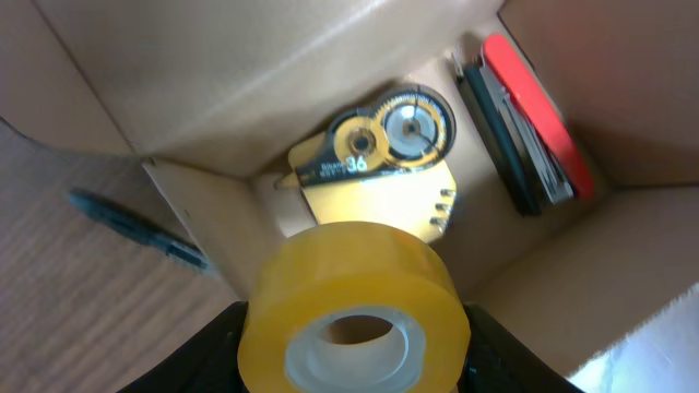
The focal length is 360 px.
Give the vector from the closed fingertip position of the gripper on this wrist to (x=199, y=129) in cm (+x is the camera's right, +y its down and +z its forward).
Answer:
(-5.1, -5.6, 2.4)

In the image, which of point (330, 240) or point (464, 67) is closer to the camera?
point (330, 240)

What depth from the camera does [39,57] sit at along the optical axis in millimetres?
102

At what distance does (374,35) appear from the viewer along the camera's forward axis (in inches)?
5.37

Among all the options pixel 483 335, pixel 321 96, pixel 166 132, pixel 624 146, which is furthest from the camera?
pixel 624 146

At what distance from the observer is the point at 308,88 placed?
0.474 ft

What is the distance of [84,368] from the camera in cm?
20.7

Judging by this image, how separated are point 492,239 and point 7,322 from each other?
29.0 centimetres

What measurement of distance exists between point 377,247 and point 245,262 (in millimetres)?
68

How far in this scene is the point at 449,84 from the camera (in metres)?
0.21

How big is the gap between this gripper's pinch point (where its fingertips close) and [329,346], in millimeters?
9

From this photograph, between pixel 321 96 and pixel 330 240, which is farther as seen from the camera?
pixel 321 96

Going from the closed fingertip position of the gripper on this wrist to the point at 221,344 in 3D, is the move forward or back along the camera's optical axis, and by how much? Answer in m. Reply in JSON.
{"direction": "back", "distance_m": 0.023}

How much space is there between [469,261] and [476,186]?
45 millimetres

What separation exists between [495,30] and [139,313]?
27.2 cm

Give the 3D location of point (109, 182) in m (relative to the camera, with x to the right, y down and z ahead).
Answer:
(-0.145, -0.008, 0.210)

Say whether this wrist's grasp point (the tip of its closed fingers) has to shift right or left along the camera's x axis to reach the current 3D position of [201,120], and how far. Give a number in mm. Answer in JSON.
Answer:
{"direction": "left", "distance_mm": 48}

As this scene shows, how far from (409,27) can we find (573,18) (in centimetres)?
8.6

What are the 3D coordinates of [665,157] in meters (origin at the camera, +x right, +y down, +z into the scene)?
(0.150, -0.019, 0.168)

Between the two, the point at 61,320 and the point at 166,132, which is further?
the point at 61,320

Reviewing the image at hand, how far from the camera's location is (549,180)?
19.5 centimetres

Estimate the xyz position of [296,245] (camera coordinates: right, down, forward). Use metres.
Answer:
(-0.013, 0.011, 0.083)

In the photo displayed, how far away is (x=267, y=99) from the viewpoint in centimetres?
13.1

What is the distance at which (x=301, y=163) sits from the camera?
0.20 metres

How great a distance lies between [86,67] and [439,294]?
0.12 metres

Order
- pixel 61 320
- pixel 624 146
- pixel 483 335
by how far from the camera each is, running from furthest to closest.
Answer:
pixel 61 320
pixel 624 146
pixel 483 335

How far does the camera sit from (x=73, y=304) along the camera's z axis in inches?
8.18
